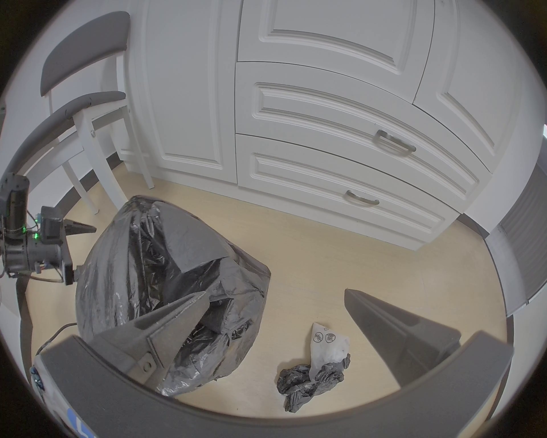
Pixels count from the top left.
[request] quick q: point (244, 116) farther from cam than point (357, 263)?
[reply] no
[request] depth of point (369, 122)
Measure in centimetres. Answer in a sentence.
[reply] Point (369, 122) is at a depth of 25.3cm.
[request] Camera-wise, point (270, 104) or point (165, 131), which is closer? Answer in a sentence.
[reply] Between point (270, 104) and point (165, 131), the lens is nearest to point (270, 104).
